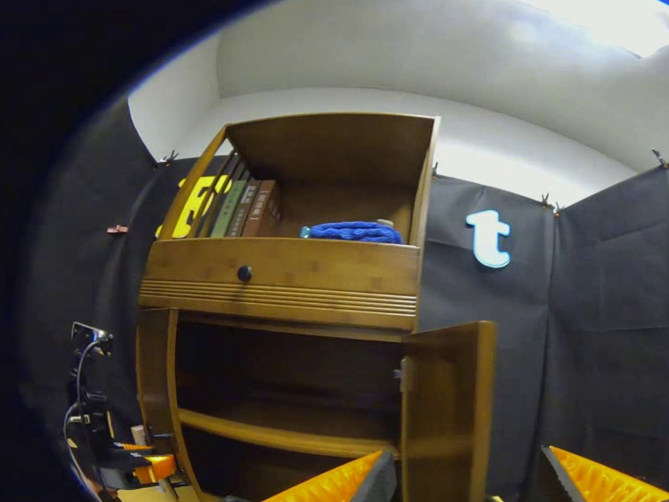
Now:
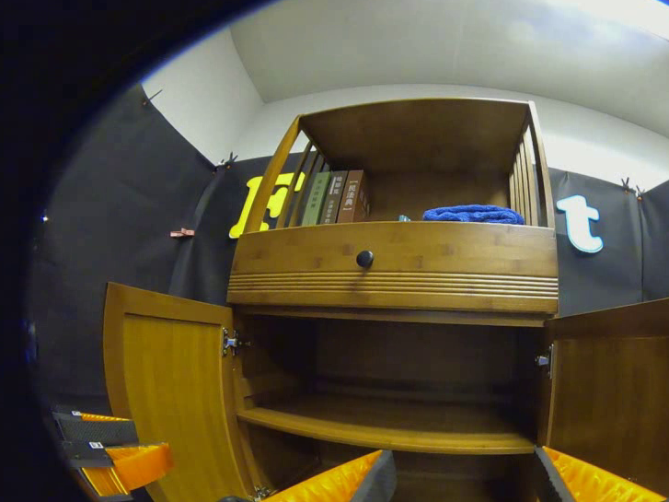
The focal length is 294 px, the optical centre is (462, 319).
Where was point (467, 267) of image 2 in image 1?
[332, 284]
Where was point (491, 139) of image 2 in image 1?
[399, 154]
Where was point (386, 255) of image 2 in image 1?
[262, 270]
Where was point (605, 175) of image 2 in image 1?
[525, 190]
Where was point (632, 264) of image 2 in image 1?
[540, 280]
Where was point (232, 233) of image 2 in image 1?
[157, 233]
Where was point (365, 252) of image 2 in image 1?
[245, 267]
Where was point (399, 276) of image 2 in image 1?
[273, 290]
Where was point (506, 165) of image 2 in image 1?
[413, 179]
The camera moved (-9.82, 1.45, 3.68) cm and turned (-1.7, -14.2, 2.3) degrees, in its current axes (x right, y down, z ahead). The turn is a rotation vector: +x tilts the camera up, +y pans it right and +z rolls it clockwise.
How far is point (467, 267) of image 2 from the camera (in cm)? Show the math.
Match in image 1: (332, 284)
Lens distortion: too large to triangulate
Estimated depth: about 39.5 cm
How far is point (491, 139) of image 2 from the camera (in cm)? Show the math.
Match in image 1: (399, 154)
Lens distortion: too large to triangulate
Estimated depth: about 61.3 cm
